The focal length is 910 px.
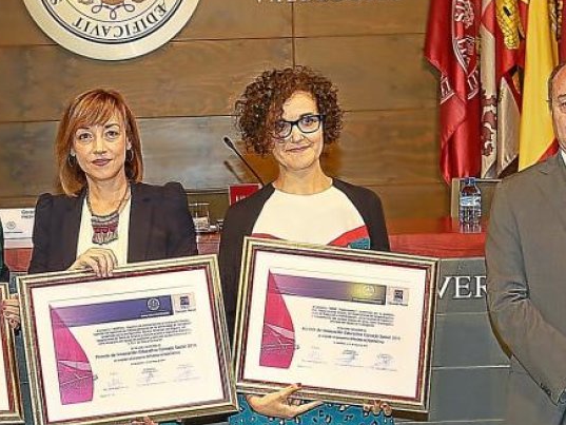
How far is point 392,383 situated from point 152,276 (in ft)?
1.94

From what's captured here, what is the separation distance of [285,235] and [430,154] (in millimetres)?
3128

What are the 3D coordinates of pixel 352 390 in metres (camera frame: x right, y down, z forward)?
(0.15, 0.40, 2.10)

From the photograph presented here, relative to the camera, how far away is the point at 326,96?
221cm

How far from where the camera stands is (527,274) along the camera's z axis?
223cm

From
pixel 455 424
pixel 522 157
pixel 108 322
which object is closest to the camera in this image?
pixel 108 322

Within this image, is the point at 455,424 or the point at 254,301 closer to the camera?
the point at 254,301

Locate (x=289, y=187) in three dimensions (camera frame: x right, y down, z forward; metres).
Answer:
(0.01, -0.06, 2.21)

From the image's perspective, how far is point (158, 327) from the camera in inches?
80.9

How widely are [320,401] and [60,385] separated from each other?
1.93 ft

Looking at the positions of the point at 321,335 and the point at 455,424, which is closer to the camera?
the point at 321,335

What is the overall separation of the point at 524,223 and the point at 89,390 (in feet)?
3.54

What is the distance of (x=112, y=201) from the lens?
2155 mm

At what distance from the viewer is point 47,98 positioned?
190 inches

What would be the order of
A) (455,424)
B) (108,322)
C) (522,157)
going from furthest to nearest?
1. (522,157)
2. (455,424)
3. (108,322)

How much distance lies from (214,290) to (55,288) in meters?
0.36

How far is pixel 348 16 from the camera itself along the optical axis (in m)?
5.02

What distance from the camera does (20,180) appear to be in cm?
487

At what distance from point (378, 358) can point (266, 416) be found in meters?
0.30

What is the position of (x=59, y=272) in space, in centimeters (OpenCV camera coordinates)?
(-50, 14, 201)

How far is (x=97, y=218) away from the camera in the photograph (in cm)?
214

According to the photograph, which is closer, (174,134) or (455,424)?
(455,424)

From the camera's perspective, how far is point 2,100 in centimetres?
480
